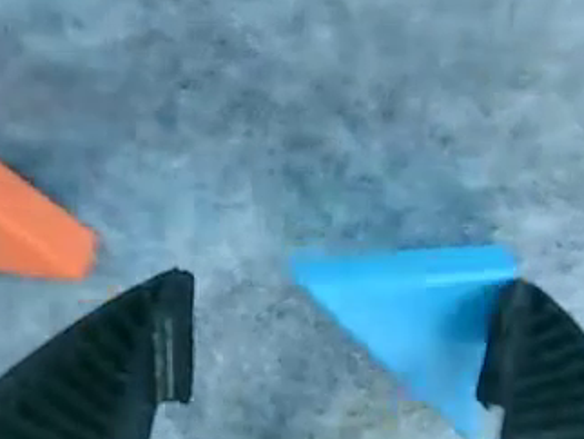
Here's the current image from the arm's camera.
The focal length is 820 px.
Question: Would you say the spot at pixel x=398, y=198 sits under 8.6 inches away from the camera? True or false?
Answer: true

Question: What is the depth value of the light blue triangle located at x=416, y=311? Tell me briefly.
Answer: Looks like 4.8 inches.

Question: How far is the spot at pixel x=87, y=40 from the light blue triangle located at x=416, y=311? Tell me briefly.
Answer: Roughly 2.4 inches.

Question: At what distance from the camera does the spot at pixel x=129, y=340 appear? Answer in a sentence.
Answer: The camera is 4.2 inches from the spot at pixel x=129, y=340.

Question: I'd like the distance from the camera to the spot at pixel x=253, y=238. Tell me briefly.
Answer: Looks like 4.9 inches.

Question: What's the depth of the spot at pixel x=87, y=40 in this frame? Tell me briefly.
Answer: Roughly 4.2 inches.

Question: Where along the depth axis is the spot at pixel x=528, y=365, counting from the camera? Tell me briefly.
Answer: About 4.1 inches.

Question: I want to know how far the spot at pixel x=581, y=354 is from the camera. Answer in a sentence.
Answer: It's roughly 4.1 inches from the lens.

